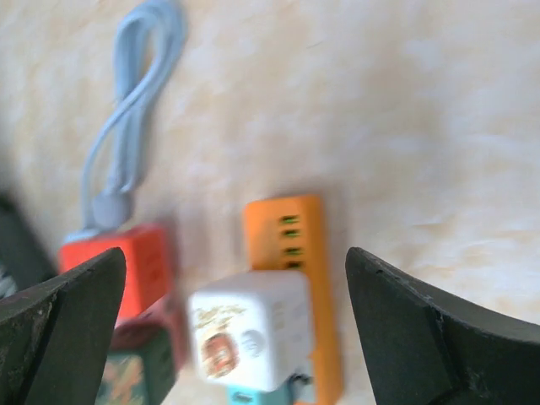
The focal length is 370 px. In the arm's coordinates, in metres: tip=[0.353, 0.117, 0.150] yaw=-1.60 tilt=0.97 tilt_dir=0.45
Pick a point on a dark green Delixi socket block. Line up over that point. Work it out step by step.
Dark green Delixi socket block: pixel (139, 371)
Where the gripper would land: (342, 226)
Offset right in the picture ≈ -0.126 m
Offset up in the picture ≈ -0.112 m
Picture right, in the arm's axes = (cos(yaw), sin(yaw)) = (cos(-1.60), sin(-1.60)) = (-0.029, -1.000)
Picture up, in the arm's axes = (-sin(yaw), cos(yaw)) = (1.000, -0.029)
Move = offset right × picture right + offset up × picture up = -0.126 × (-0.029, -1.000) + (-0.112) × (1.000, -0.029) = (-0.108, 0.129) m
New position = tip + move = (0.353, 0.117) + (-0.108, 0.129) = (0.245, 0.246) m
Length of the move = √((-0.108)² + 0.129²) = 0.168 m
Lined up before the move (within 0.02 m)? 0.168 ≥ 0.02, so no
